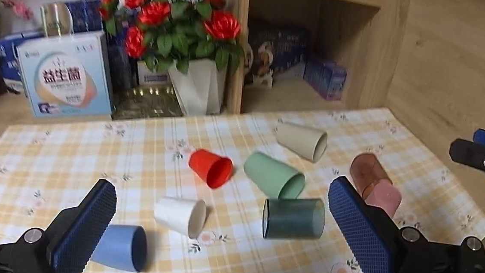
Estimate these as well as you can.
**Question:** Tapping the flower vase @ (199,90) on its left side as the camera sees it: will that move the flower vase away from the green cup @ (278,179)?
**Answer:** No.

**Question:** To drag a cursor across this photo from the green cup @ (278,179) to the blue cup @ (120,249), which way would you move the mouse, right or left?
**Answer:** Left.

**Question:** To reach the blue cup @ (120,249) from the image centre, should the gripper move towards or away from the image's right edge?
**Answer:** Away from.

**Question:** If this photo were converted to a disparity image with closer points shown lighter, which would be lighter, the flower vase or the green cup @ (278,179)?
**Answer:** The green cup.

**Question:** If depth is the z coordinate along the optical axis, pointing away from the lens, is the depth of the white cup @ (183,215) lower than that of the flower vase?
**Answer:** Yes.

